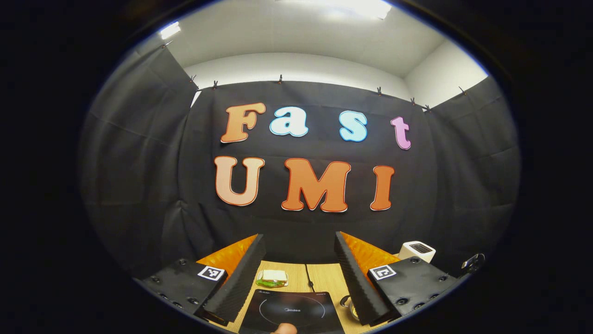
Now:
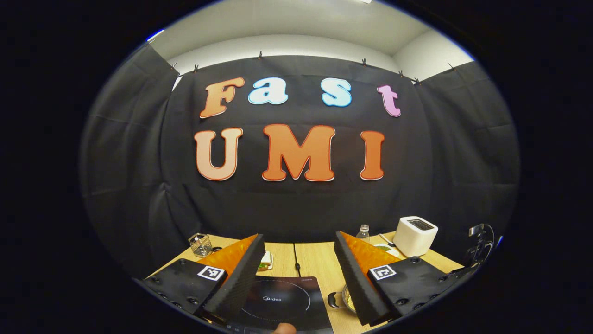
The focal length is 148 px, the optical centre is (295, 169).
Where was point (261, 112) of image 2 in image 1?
[282, 143]
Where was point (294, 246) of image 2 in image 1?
[306, 266]
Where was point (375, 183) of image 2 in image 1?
[383, 213]
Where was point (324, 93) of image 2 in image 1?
[342, 127]
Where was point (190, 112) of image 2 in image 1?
[209, 132]
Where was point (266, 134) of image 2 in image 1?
[287, 167]
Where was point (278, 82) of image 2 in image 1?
[299, 112]
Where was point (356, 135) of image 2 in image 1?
[369, 170]
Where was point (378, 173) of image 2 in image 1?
[386, 204]
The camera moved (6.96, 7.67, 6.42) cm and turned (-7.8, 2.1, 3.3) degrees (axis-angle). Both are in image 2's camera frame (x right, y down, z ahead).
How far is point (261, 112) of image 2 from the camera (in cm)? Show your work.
Match in image 1: (282, 143)
Lens distortion: too large to triangulate
Depth: about 72.5 cm
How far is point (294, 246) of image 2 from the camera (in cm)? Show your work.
Match in image 1: (306, 266)
Lens distortion: too large to triangulate
Depth: about 65.9 cm
